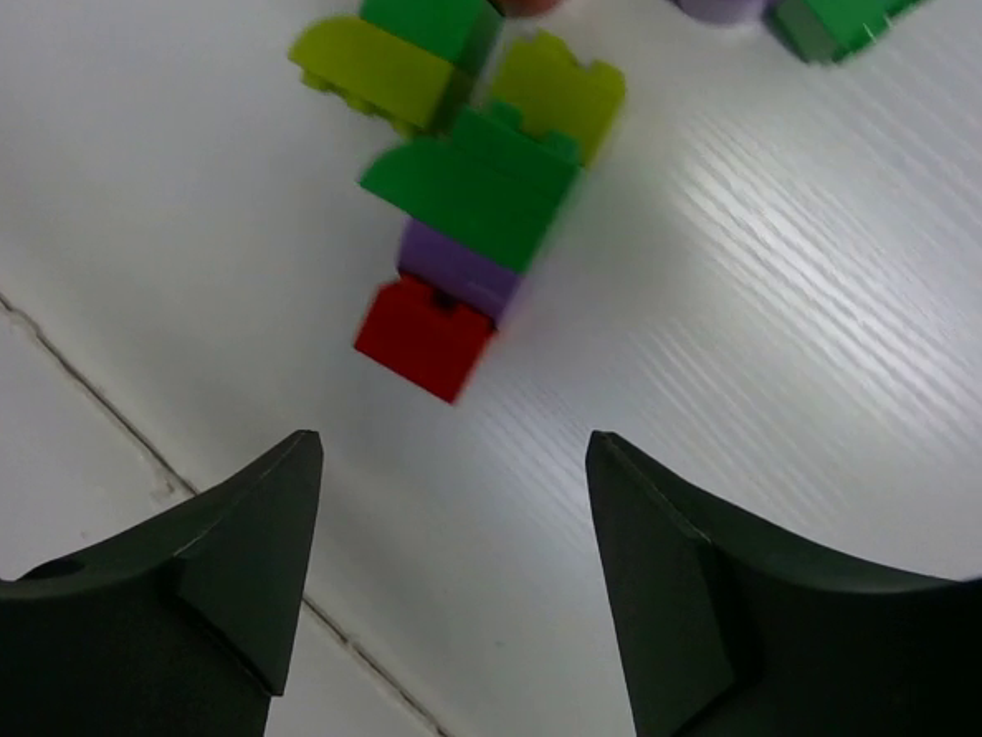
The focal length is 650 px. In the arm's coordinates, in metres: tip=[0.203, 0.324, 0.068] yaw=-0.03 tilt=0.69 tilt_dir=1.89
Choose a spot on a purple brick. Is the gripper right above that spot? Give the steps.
Purple brick: at (429, 256)
Where the gripper would land: (520, 360)
Error right in the image ≈ -0.012 m
Error up in the image ≈ 0.041 m
Image right, in the arm's axes = (cos(yaw), sin(yaw)) = (cos(-0.03), sin(-0.03)) = (1.000, -0.030)
Image up, in the arm's axes = (-sin(yaw), cos(yaw)) = (0.030, 1.000)
Move = error right × image right + error up × image up = -0.012 × (1.000, -0.030) + 0.041 × (0.030, 1.000) = (-0.011, 0.041) m
Target = tip + move = (0.203, 0.324) + (-0.011, 0.041) = (0.192, 0.365) m
Distance to move = √((-0.011)² + 0.041²) = 0.042 m
Lined up (within 0.02 m)? 0.042 ≥ 0.02, so no
